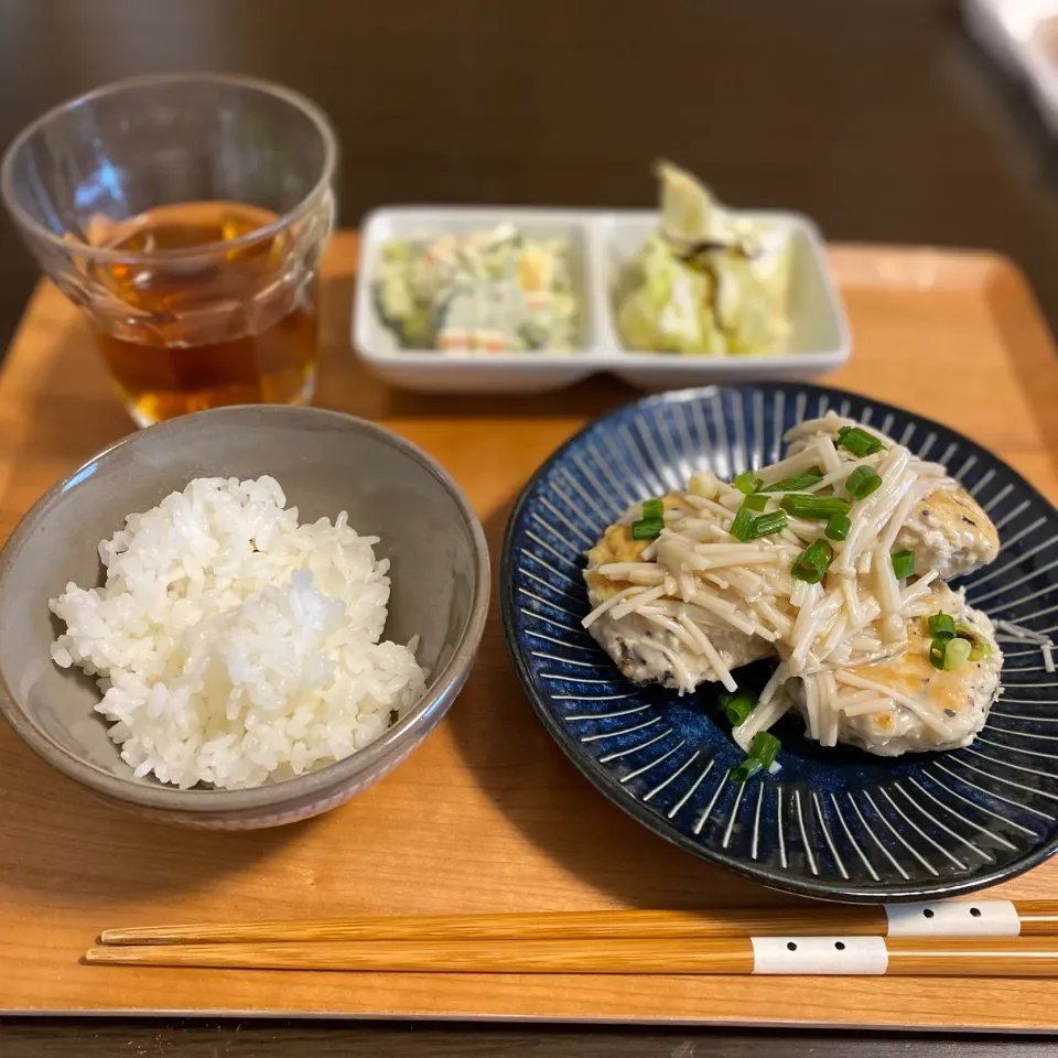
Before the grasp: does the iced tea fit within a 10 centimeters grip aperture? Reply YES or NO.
YES
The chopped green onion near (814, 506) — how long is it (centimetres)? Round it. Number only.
2
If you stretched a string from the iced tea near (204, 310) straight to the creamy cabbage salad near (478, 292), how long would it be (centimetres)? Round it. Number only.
9
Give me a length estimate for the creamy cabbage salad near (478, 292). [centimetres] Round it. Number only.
6
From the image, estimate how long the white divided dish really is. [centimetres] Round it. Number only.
15
